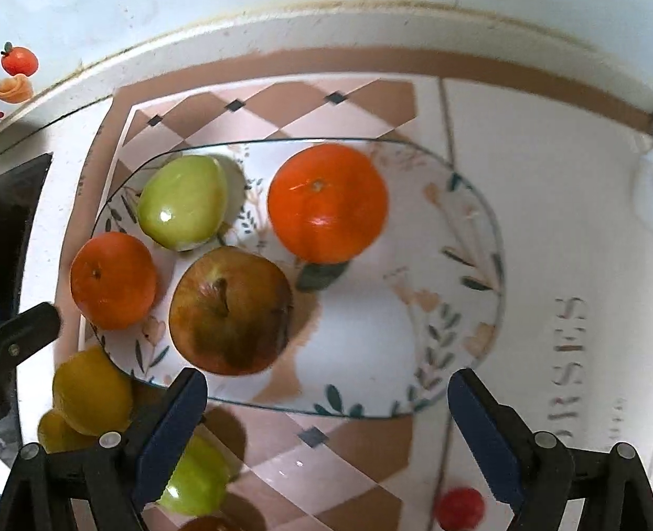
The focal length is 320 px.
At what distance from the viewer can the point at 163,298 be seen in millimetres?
201

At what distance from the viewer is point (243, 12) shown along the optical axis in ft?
0.676

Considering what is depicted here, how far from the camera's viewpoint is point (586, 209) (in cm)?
18.5

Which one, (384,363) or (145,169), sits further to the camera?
(145,169)

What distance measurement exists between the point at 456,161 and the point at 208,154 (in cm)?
16.8

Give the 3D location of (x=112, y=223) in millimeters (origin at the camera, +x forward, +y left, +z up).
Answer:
(204, 160, 33)

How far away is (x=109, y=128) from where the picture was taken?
25.6 cm

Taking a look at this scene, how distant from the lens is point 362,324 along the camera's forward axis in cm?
18.2

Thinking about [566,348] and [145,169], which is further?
[145,169]

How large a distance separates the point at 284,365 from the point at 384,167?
0.430ft

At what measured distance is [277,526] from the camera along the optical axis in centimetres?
16.7

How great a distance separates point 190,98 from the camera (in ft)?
0.806

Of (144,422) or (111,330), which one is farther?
(111,330)

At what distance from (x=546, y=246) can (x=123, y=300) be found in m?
0.272

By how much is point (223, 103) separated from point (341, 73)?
100 mm

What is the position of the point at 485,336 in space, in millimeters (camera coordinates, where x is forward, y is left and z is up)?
(153, -84, -37)

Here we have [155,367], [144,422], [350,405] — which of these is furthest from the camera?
[155,367]

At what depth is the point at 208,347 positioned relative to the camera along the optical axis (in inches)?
5.39

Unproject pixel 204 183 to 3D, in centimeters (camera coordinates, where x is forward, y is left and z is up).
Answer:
(16.6, 6.7, 4.6)

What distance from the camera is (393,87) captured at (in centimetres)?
22.2

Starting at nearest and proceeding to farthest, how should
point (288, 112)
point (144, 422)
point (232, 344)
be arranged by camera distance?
point (144, 422) < point (232, 344) < point (288, 112)

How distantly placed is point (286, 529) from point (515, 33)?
1.370 ft

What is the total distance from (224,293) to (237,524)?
174mm
